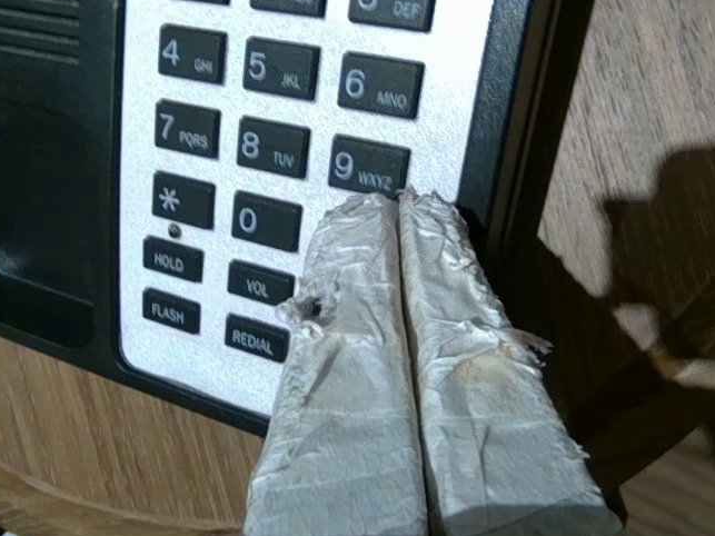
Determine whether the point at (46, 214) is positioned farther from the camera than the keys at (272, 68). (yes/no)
Yes.
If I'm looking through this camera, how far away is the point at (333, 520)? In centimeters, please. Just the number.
7.4
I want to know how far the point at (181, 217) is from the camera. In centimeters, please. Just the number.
15.5
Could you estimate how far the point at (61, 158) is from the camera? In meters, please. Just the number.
0.168
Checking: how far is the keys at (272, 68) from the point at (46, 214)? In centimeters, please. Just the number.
8.0
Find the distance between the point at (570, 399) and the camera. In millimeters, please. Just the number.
170
